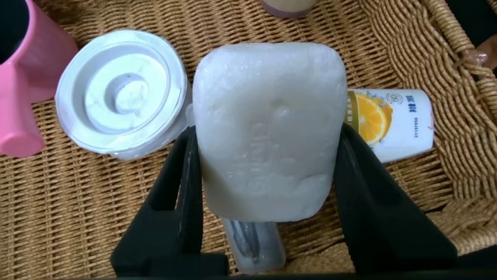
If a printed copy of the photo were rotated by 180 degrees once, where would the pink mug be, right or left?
right
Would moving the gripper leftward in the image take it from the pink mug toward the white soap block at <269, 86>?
no
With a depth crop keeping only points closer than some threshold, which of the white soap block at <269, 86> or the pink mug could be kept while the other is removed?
the white soap block
